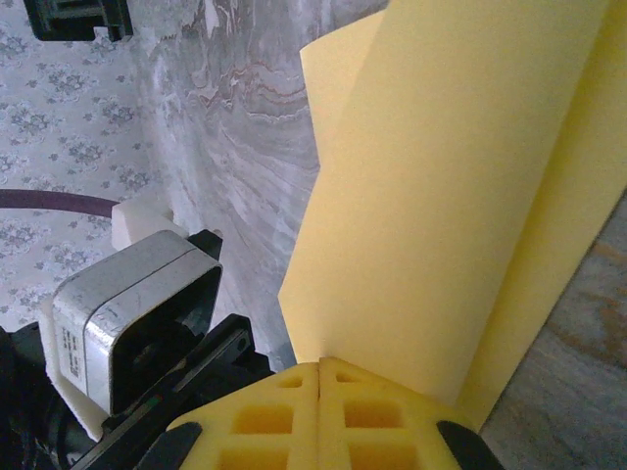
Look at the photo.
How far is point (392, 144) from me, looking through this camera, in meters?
0.066
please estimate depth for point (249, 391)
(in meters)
0.076
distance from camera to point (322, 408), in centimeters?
6.8
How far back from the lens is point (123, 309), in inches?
3.8
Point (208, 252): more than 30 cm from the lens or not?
no
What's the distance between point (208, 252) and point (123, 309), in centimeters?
4.0
